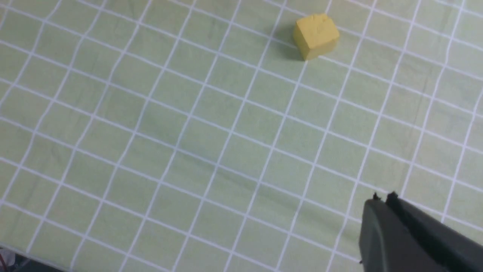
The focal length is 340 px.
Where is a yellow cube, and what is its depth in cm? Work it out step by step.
Position in the image: (316, 36)
Edge pixels: (295, 43), (336, 26)
Size in the image = √((336 − 295)² + (43 − 26)²) = 44 px
Physical size ≈ 4.6 cm
Distance from the camera = focal length × physical size ÷ size in the image = 340 × 4.6 ÷ 44 = 35.5 cm
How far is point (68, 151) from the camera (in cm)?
36.6
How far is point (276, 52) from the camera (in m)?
0.391
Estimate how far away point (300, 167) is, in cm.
36.9
